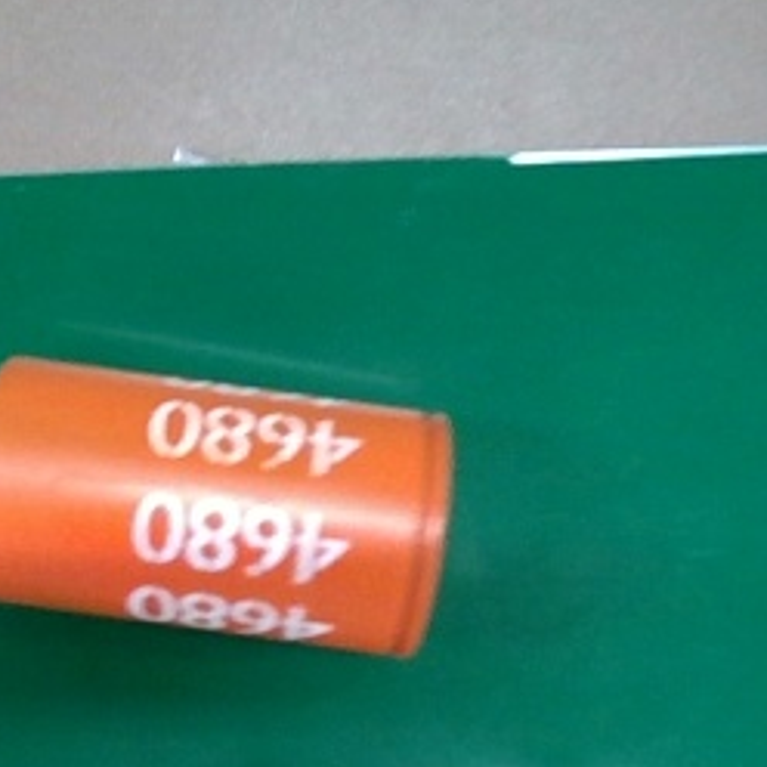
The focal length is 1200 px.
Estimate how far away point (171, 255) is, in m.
0.231
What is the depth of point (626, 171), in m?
0.227
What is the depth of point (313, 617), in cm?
20.3
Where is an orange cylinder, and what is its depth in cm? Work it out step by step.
Position in the image: (196, 505)
Edges: (190, 625), (223, 389)
Span in pixels = √((223 - 190)² + (625 - 389)²) = 238 px
Real span ≈ 4.1 cm
Depth = focal length · real span / span in pixels = 1200 · 4.1 / 238 = 20.7 cm
